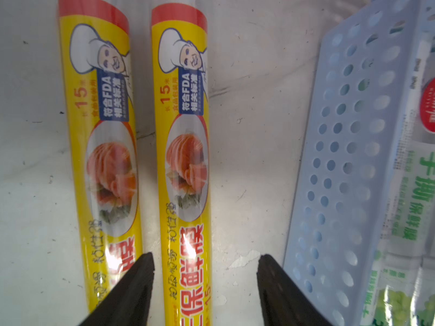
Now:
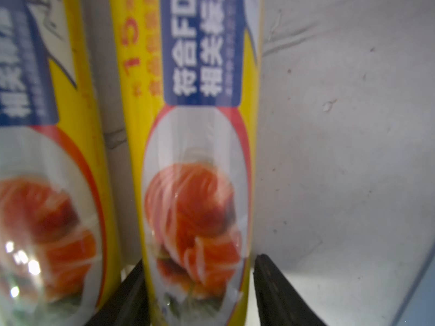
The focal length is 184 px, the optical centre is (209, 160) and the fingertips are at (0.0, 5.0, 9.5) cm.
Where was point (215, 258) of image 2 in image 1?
[197, 174]
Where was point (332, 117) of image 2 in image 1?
[241, 125]
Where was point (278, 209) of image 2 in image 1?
[222, 173]
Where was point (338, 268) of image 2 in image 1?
[255, 205]
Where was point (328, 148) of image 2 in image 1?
[241, 140]
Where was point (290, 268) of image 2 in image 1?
[232, 207]
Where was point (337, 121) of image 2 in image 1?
[243, 127]
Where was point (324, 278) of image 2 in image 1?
[250, 213]
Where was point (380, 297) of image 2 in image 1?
[279, 221]
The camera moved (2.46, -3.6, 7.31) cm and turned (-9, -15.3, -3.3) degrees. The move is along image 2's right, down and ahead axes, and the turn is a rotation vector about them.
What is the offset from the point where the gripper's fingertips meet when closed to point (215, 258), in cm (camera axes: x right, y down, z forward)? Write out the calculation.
In image 1: (197, 174)
Lens distortion: small
Without the rotation = (197, 174) rotated by (9, 15.3, 3.3) degrees = (247, 146)
Shift in y = 146 - 258 = -112 px
Pixels from centre = 146 - 160 = -14 px
Depth = (focal length · move down - pixels from centre · move ahead) / shift = (184 · (-3.6) - (-14) · 7.31) / (-112) = (-662.4 - (-102.34)) / (-112) = -560.06 / (-112) = 5.0 cm
Right of the camera ≈ 0.2 cm
Down from the camera ≈ 2.5 cm
Offset = (right, down, depth) - fingertips = (0.2, 2.5, 5.0) - (0.0, 5.0, 9.5) = (0.2, -2.5, -4.5) cm
Would the fingertips close on that exact spot? no
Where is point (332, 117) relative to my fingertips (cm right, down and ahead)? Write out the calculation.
In image 1: (241, 125)
Lens distortion: small
Without the rotation = (241, 125) rotated by (9, 15.3, 3.3) degrees = (302, 93)
Shift in x = 302 - 332 = -30 px
Pixels from centre = 302 - 209 = 93 px
Depth = (focal length · move right - pixels from centre · move ahead) / shift = (184 · 2.46 - 93 · 7.31) / (-30) = (452.64 - 679.83) / (-30) = -227.19 / (-30) = 7.6 cm
Right of the camera = (x - centre x) · depth / focal length = (332 - 209) · 7.6 / 184 = 5.1 cm
Down from the camera = (y - centre y) · depth / focal length = (117 - 160) · 7.6 / 184 = -1.8 cm
Offset = (right, down, depth) - fingertips = (5.1, -1.8, 7.6) - (0.0, 5.0, 9.5) = (5.1, -6.8, -1.9) cm
Would the fingertips close on that exact spot? no
